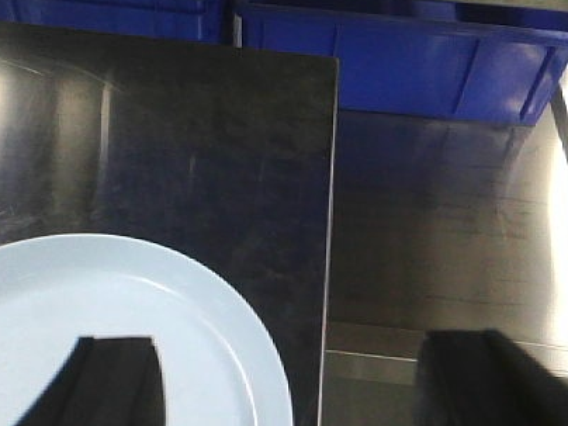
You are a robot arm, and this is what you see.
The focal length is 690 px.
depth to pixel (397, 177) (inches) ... 40
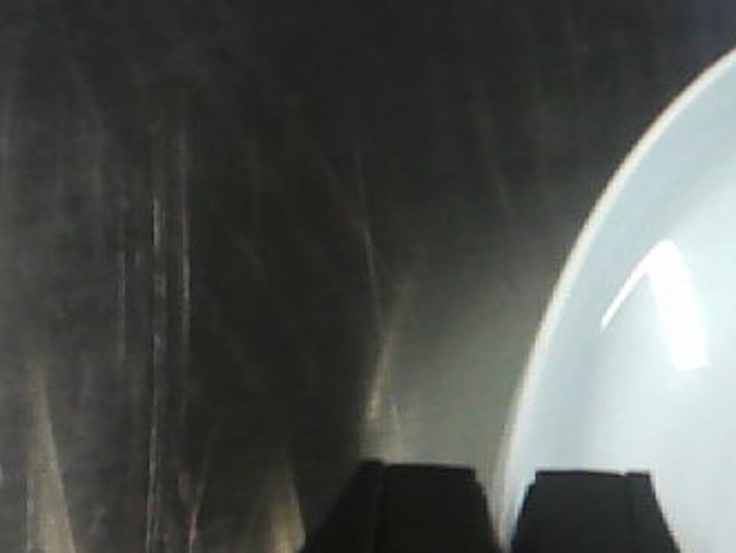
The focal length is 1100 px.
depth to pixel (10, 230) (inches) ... 8
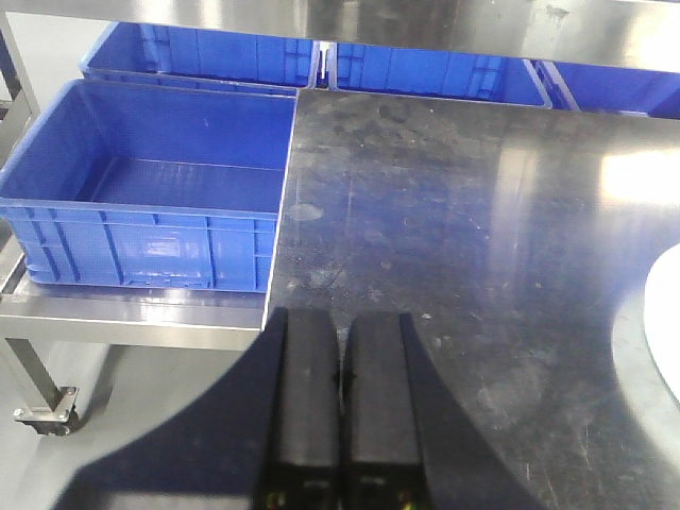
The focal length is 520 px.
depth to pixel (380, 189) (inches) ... 16
